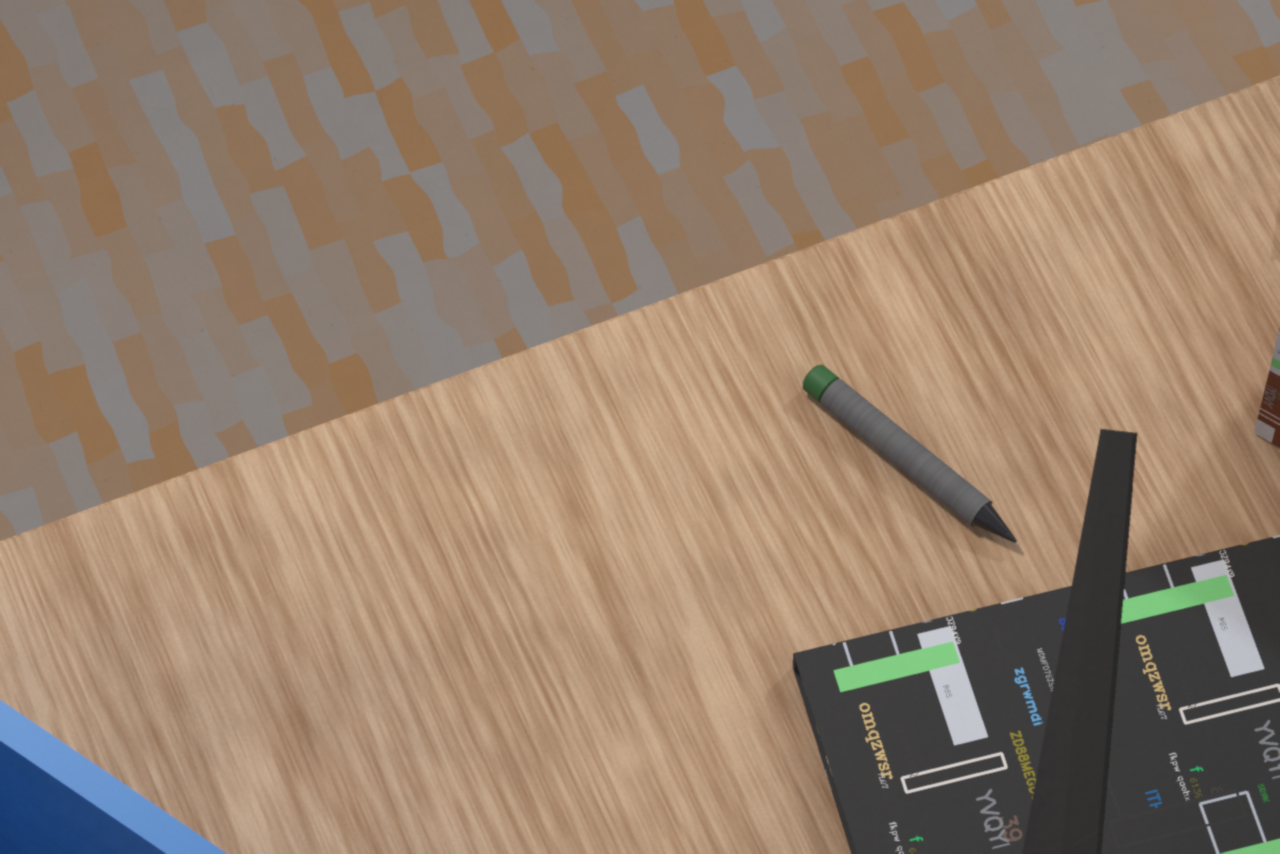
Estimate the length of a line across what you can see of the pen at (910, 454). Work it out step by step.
Real size: about 8.6 cm
Edges: (808, 372), (1016, 541)
Size in pixels = sqrt((1016 - 808)^2 + (541 - 372)^2) = 268 px
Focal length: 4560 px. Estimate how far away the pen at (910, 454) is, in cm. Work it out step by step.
Distance = focal length * real size / size in pixels = 4560 * 8.6 / 268 = 146.3 cm
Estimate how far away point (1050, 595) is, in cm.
140.9
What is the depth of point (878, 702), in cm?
139.1
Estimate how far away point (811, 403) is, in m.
1.454
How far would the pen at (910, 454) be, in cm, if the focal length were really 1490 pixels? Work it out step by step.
Distance = focal length * real size / size in pixels = 1490 * 8.6 / 268 = 47.8 cm
